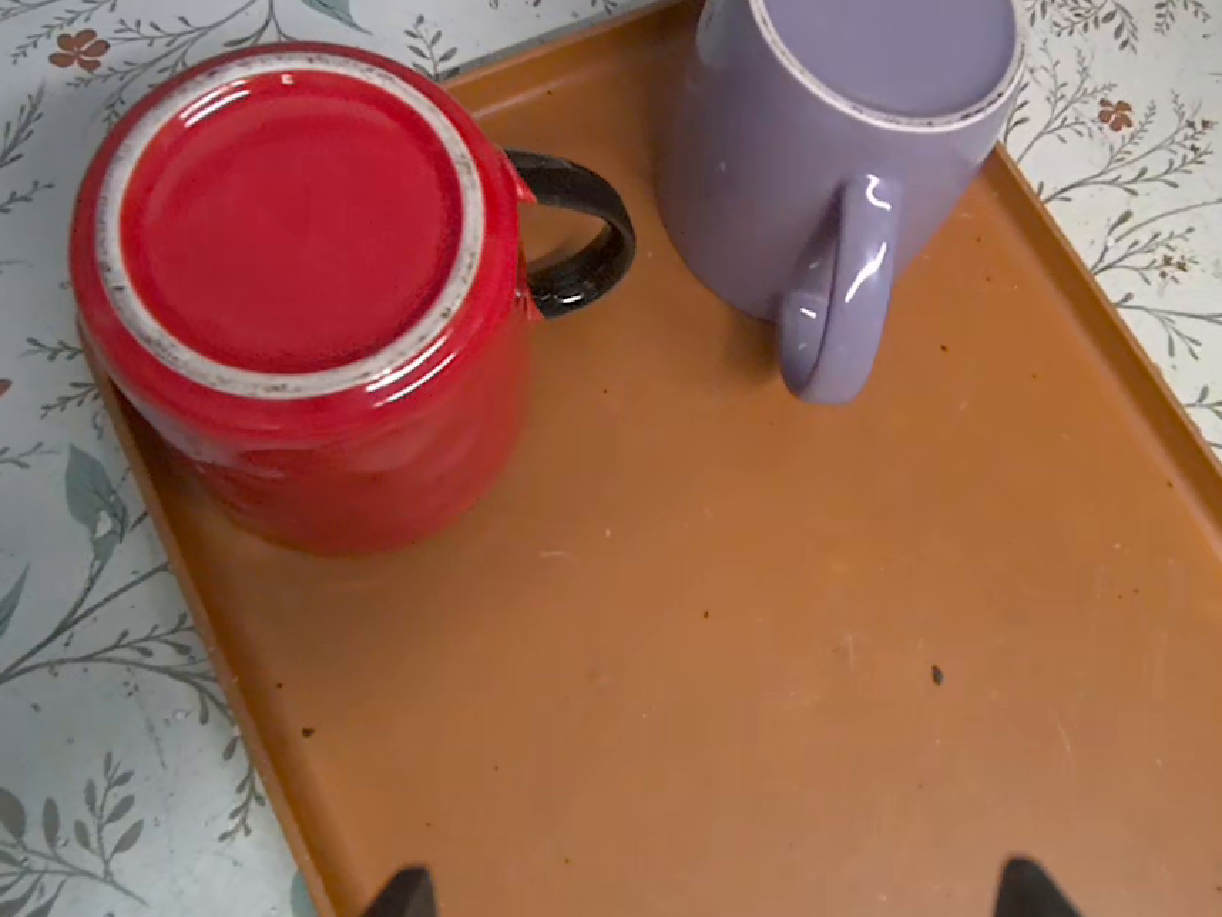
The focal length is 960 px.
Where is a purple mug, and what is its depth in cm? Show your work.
Position in the image: (841, 138)
Endpoints: (693, 51), (960, 198)
Span in the image = √((960 − 693)² + (198 − 51)²) = 305 px
Physical span ≈ 7.6 cm
Distance = focal length × physical span / span in the image = 960 × 7.6 / 305 = 23.9 cm
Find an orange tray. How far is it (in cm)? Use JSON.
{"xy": [825, 772], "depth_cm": 25.2}
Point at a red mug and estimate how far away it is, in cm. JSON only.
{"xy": [294, 286], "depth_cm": 18.1}
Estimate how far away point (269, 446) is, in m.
0.173
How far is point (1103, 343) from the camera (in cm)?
31.2
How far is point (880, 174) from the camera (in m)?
0.228
